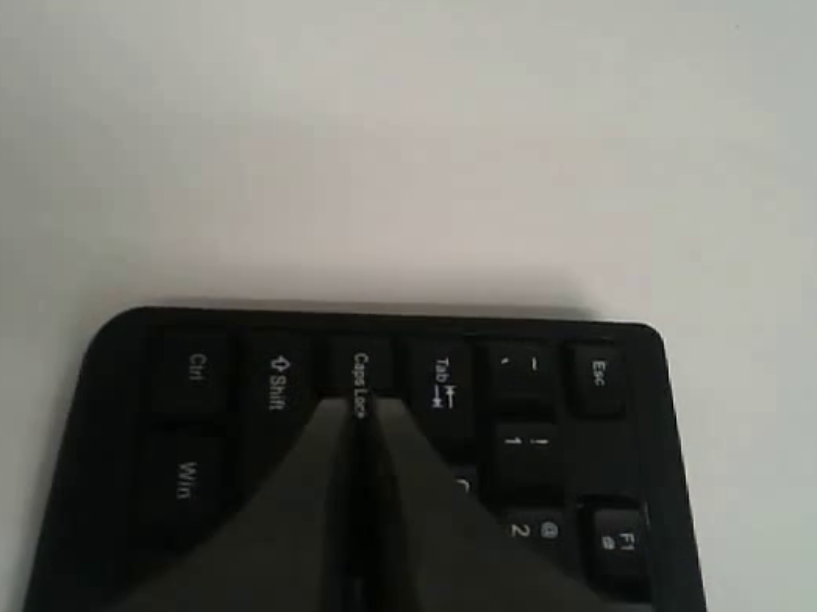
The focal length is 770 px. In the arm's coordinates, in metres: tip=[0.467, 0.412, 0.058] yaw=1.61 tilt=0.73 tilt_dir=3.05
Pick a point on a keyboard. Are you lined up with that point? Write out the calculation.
Keyboard: at (617, 408)
Spot straight below the gripper: (319, 521)
Error right in the image ≈ 0.068 m
Error up in the image ≈ 0.025 m
Image right, in the arm's axes = (cos(yaw), sin(yaw)) = (cos(1.61), sin(1.61)) = (-0.039, 0.999)
Image up, in the arm's axes = (-sin(yaw), cos(yaw)) = (-0.999, -0.039)
Move = error right · image right + error up · image up = 0.068 · (-0.039, 0.999) + 0.025 · (-0.999, -0.039) = (-0.028, 0.067) m
Target = tip + move = (0.467, 0.412) + (-0.028, 0.067) = (0.439, 0.479) m
Distance to move = √((-0.028)² + 0.067²) = 0.073 m
Lined up (within 0.02 m)? 0.073 ≥ 0.02, so no
